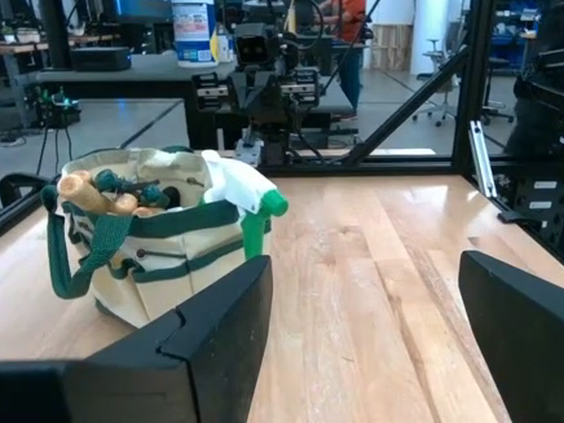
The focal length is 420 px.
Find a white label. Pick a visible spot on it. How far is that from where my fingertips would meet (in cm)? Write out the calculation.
Where the fingertips would meet: at (363, 267), depth ≈ 11.0 cm
White label: at (189, 13), depth ≈ 105.1 cm
Ahead = object depth - fingertip depth = 105.1 - 11.0 = 94.1 cm
Right of the fingertips ≈ -35.0 cm
Down from the fingertips ≈ -47.6 cm
Distance = √(ahead² + right² + down²) = √(94.1² + (-35.0)² + (-47.6)²) = 111.1 cm
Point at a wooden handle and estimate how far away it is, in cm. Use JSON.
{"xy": [78, 190], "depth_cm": 29.6}
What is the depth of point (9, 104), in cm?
408.3
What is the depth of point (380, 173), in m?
0.790
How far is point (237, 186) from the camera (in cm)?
27.6
